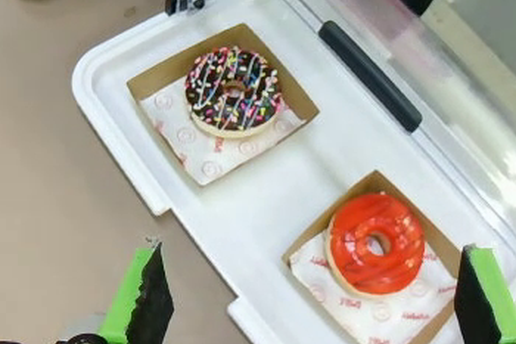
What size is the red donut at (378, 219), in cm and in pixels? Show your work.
True span ≈ 9.2 cm
Opposite edges: (375, 194), (375, 294)
Span in the image = 294 − 194 = 100 px
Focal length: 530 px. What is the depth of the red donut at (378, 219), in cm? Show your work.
Depth = focal length × true span / span in the image = 530 × 9.2 / 100 = 48.8 cm
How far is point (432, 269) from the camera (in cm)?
48.2
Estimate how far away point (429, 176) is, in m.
0.541
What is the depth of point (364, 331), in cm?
44.5
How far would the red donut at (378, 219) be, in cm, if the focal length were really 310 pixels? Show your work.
Depth = focal length × true span / span in the image = 310 × 9.2 / 100 = 28.5 cm
